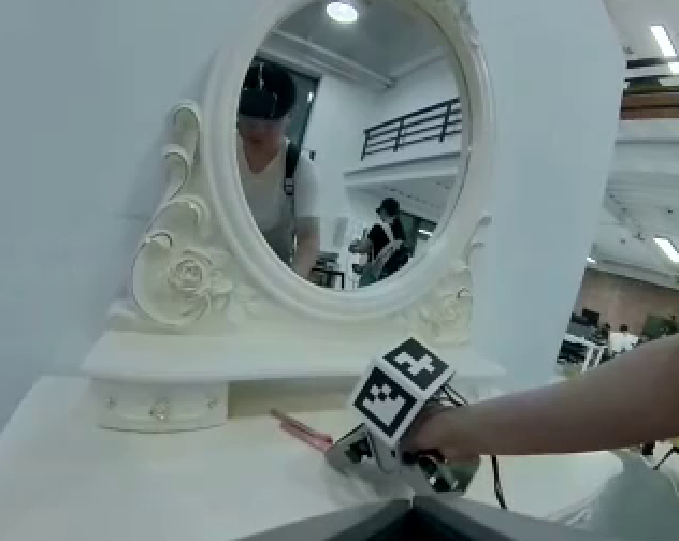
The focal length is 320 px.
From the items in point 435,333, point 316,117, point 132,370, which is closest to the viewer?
point 132,370

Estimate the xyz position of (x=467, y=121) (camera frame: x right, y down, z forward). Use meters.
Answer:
(0.258, -0.330, 0.655)

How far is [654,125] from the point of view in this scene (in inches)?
78.32

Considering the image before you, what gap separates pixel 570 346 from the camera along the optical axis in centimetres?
437.5

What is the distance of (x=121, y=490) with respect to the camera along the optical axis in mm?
269

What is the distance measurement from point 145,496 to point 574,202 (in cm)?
117.6

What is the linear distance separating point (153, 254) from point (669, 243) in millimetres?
5238

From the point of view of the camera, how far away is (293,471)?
350 millimetres

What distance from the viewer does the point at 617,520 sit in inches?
42.09

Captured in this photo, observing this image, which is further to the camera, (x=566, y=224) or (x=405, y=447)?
(x=566, y=224)

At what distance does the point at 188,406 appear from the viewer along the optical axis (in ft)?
1.275

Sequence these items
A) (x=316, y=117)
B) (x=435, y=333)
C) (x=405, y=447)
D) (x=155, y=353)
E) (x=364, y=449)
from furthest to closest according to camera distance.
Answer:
(x=435, y=333)
(x=316, y=117)
(x=155, y=353)
(x=364, y=449)
(x=405, y=447)

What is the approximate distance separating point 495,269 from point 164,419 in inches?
28.65

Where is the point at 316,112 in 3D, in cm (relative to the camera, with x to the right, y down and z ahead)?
(-4.4, -27.4, 56.6)

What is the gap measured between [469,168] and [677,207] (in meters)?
4.005

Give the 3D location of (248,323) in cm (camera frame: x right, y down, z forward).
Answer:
(-15.0, 8.2, 53.0)

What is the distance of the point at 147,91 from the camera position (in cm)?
46.2

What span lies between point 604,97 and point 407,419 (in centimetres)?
126.0

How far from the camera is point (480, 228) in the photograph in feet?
2.248

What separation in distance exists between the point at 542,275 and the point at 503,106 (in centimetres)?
47.6

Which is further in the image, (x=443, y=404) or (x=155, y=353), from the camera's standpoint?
(x=155, y=353)

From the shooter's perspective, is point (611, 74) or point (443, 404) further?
point (611, 74)

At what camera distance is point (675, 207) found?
101.35 inches
